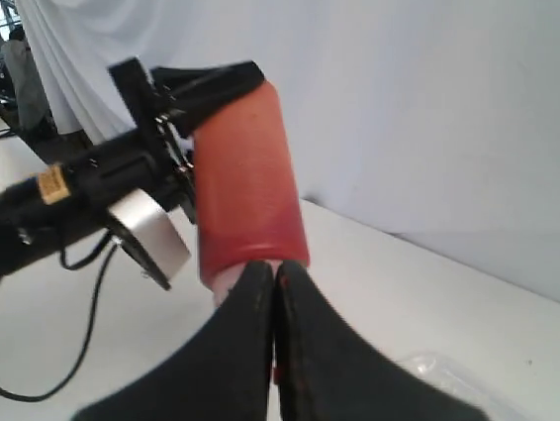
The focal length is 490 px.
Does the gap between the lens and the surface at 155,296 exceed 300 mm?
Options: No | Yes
Yes
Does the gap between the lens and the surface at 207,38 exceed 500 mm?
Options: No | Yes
Yes
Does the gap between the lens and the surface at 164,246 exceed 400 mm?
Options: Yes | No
No
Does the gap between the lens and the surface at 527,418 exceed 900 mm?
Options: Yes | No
No
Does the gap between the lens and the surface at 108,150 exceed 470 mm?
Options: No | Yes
No
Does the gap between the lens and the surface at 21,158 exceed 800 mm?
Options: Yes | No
Yes
